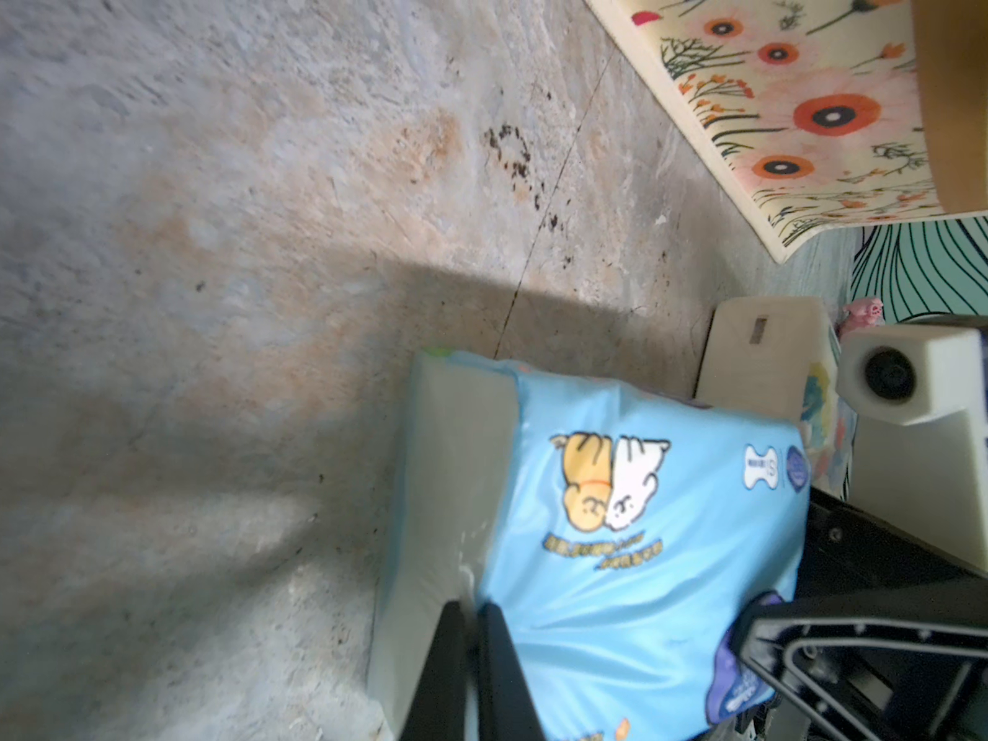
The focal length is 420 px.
Tell me the sideways distance I'd have to cover to line up with the bag at (x=812, y=115). (Unit: inches) Reply in plain English.

6.2 inches right, approximately.

Along the approach direction, how far must the gripper still advance to reach the bag at (x=812, y=115), in inches? Reply in plain English.

6.2 inches ahead.

As seen by the hand camera, should the hand move up or down to line up on the bag at (x=812, y=115)? Reply in plain English.

Head up to aim at the bag at (x=812, y=115).

